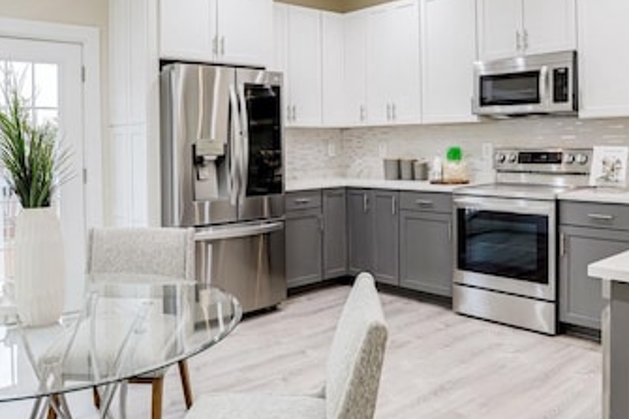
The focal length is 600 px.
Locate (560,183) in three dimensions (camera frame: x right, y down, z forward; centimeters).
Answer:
(173, -20, 425)

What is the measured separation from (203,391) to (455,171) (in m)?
2.60

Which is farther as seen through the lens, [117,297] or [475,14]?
[475,14]

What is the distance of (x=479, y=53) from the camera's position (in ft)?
14.3

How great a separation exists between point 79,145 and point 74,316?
2340 mm

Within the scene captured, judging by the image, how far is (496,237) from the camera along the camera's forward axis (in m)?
4.10

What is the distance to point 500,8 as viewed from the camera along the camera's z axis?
13.8 feet

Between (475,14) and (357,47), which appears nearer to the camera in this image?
(475,14)

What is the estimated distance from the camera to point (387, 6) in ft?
16.2

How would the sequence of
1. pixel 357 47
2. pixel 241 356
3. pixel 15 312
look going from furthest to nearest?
1. pixel 357 47
2. pixel 241 356
3. pixel 15 312

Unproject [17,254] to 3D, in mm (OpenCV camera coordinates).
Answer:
(-967, 141, 1947)

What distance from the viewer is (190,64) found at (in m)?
3.99

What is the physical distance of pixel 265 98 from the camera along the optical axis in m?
4.32

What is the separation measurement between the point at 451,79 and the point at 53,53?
2.90m

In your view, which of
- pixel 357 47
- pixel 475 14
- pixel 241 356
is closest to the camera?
pixel 241 356

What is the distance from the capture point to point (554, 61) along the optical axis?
12.9 feet

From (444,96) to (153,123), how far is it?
87.9 inches

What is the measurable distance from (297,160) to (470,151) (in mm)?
1549

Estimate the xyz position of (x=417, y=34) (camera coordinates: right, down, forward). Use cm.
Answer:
(84, -143, 474)

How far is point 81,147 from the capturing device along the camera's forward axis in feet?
13.4

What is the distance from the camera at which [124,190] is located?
13.6 feet

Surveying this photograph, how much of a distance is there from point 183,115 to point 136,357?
244cm

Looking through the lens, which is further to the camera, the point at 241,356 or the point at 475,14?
the point at 475,14
